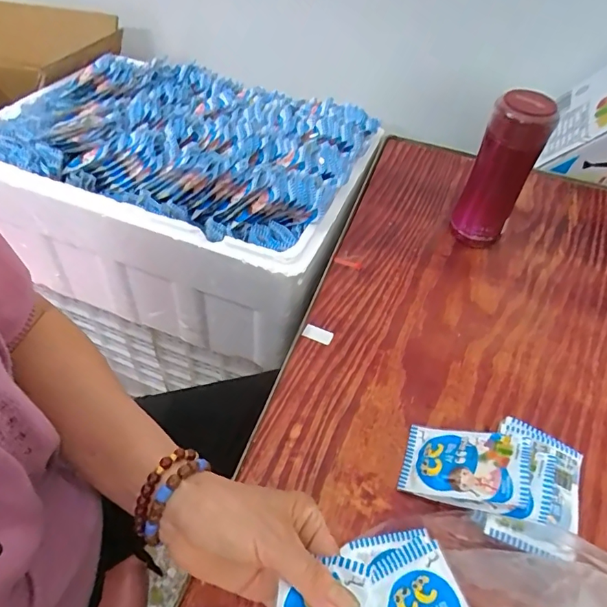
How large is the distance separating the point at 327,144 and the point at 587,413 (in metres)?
0.48

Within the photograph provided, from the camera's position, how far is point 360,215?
2.155 feet

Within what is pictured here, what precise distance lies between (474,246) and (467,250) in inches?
0.41

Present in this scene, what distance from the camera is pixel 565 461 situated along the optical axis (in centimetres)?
40.5

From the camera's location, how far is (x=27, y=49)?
1.10 metres

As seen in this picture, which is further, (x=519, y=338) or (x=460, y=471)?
(x=519, y=338)

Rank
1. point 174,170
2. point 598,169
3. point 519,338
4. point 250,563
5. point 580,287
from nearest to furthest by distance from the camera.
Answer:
1. point 250,563
2. point 519,338
3. point 580,287
4. point 174,170
5. point 598,169

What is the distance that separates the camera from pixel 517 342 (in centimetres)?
51.9

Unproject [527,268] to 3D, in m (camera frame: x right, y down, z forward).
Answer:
(0.288, -0.045, 0.594)

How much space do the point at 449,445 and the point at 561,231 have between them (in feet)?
1.30

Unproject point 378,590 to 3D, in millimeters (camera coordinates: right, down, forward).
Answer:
(53, 204, 328)

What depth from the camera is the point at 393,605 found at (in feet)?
1.08

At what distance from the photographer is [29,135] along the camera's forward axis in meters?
0.70

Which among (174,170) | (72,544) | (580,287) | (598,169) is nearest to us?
(72,544)

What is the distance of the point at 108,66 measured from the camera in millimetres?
753

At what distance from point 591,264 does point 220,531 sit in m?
0.58

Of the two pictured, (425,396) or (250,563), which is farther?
(425,396)

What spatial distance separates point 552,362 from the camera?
1.658 feet

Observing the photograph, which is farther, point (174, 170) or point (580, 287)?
point (174, 170)

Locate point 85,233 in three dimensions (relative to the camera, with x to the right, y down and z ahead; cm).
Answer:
(-30.3, -9.7, 64.2)

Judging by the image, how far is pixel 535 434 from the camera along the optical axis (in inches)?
16.71

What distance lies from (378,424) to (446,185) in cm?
41.7

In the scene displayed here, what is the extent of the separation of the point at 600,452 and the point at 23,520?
481 millimetres
